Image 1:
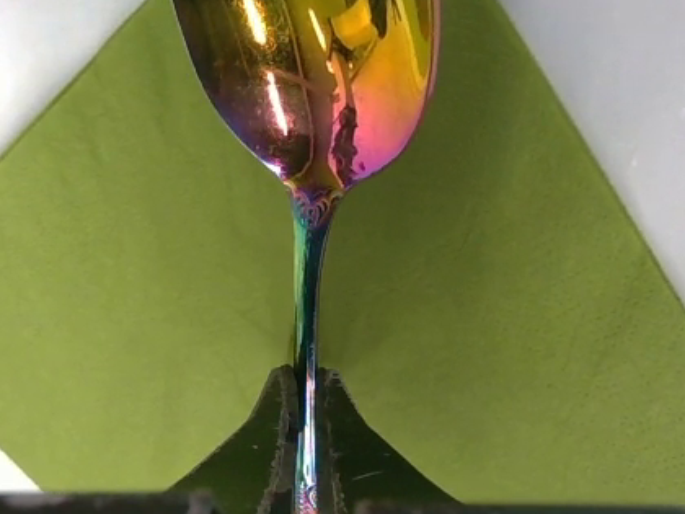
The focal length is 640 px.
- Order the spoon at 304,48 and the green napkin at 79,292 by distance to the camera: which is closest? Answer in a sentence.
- Of the spoon at 304,48 and the green napkin at 79,292, the lower depth value goes to the spoon.
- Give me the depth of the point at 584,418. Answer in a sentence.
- The estimated depth of the point at 584,418 from the camera is 14.8 centimetres.
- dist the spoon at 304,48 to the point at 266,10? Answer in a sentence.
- The vector from the spoon at 304,48 to the point at 266,10 has a length of 0.8 centimetres.
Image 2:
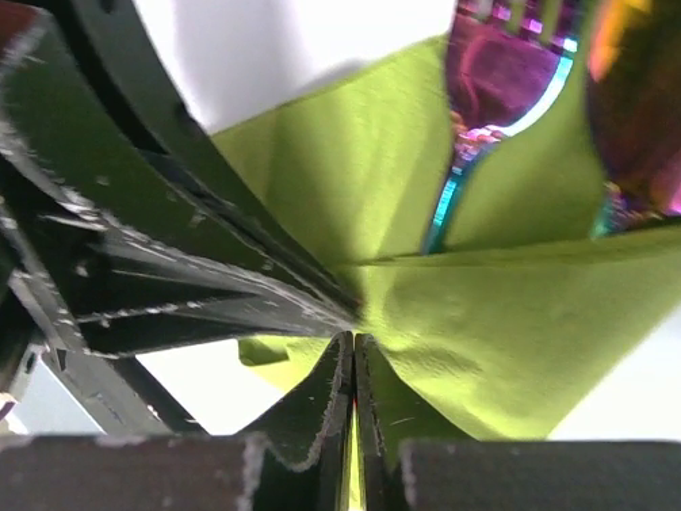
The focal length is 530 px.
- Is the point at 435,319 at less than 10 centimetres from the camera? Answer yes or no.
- no
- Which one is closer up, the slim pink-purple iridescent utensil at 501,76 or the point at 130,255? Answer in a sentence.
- The nearer to the camera, of the slim pink-purple iridescent utensil at 501,76 and the point at 130,255, is the slim pink-purple iridescent utensil at 501,76.
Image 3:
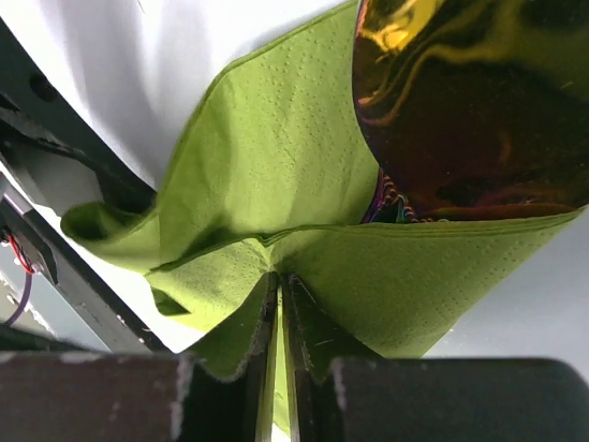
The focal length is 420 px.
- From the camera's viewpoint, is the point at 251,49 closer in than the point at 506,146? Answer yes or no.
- no
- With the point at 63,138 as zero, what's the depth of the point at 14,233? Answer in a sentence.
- Measured from the camera, the point at 14,233 sits behind the point at 63,138 by 29.1 centimetres.
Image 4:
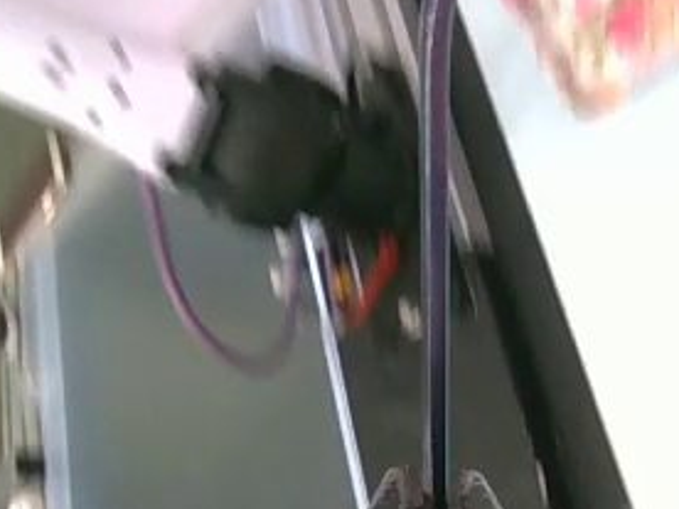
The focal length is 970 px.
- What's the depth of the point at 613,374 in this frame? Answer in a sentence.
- In this image, the depth of the point at 613,374 is roughly 45.1 centimetres.
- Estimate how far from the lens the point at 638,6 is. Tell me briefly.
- The point at 638,6 is at a depth of 49.9 centimetres.
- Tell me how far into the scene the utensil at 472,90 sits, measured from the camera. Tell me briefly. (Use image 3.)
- The utensil at 472,90 sits 7.0 centimetres from the camera.
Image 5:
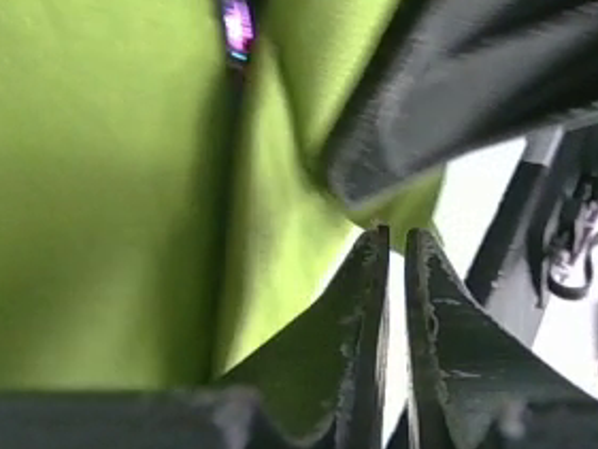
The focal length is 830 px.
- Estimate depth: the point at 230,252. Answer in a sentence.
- The photo places the point at 230,252 at a depth of 15.6 centimetres.
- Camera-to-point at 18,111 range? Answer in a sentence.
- The camera sees the point at 18,111 at a depth of 10.7 centimetres.
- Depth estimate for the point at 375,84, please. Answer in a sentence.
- Along the camera's viewing axis, the point at 375,84 is 15.0 centimetres out.
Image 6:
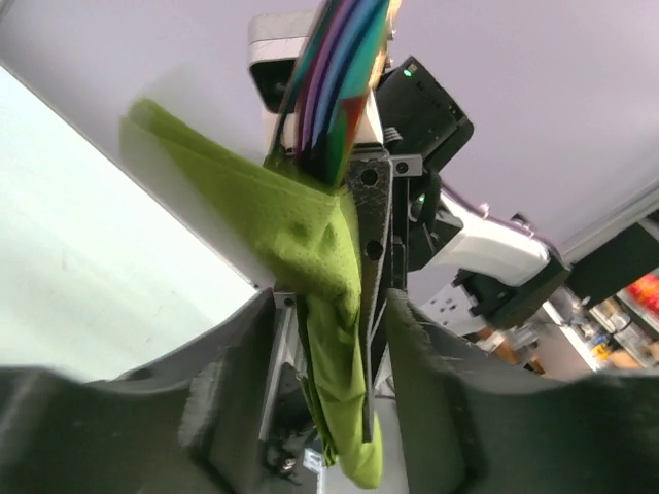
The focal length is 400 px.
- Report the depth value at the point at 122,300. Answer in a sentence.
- In this image, the depth of the point at 122,300 is roughly 53.1 centimetres.
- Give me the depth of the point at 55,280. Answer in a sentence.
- Seen from the camera, the point at 55,280 lies at a depth of 47.1 centimetres.
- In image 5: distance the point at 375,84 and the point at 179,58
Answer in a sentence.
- A straight line from the point at 375,84 to the point at 179,58 would be 3.7 centimetres long.
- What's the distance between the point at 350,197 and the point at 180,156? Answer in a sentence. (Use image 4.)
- Between the point at 350,197 and the point at 180,156, the distance is 10.1 centimetres.
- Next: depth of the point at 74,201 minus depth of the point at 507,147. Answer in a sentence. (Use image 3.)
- Depth-wise, the point at 74,201 exceeds the point at 507,147 by 8.9 centimetres.
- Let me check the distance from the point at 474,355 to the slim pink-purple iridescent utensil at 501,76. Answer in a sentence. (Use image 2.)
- The Euclidean distance from the point at 474,355 to the slim pink-purple iridescent utensil at 501,76 measures 7.0 centimetres.
